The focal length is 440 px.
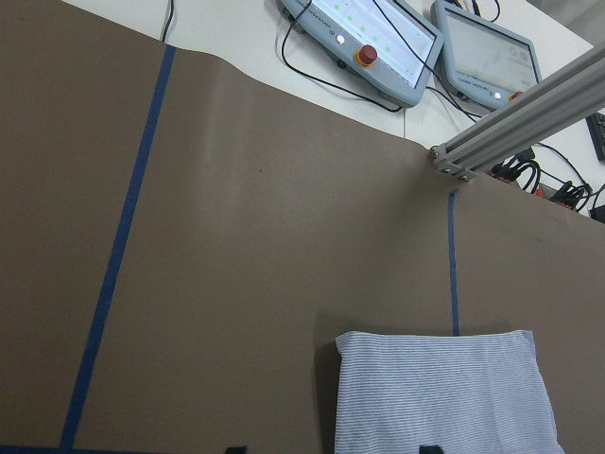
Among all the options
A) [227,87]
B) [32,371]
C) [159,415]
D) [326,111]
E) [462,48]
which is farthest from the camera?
[462,48]

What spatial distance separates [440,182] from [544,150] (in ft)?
1.617

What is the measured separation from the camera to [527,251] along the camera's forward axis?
65.8cm

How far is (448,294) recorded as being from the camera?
1.818 ft

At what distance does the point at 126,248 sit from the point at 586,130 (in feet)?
3.728

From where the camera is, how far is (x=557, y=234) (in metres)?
0.706

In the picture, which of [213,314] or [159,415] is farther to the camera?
[213,314]

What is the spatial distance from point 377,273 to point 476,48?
2.121 ft

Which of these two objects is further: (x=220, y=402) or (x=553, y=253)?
(x=553, y=253)

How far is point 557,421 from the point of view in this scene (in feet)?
1.880

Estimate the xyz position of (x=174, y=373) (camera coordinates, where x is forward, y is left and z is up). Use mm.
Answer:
(376, 110, -123)

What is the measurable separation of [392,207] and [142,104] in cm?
31.3

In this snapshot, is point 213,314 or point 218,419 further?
point 213,314

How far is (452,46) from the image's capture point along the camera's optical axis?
2.851 feet

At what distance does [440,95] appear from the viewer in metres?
0.852

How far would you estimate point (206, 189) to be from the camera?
1.456 ft

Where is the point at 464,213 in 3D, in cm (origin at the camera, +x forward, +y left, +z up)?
(61.7, -22.7, 2.3)

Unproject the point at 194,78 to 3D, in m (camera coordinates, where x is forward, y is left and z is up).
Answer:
(0.477, 0.118, 0.163)

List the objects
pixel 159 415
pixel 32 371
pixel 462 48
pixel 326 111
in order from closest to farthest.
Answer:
pixel 32 371 → pixel 159 415 → pixel 326 111 → pixel 462 48

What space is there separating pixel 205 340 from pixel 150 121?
0.727ft

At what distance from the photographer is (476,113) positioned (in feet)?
2.917

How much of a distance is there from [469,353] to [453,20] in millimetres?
696

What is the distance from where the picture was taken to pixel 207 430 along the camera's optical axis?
37.3 cm
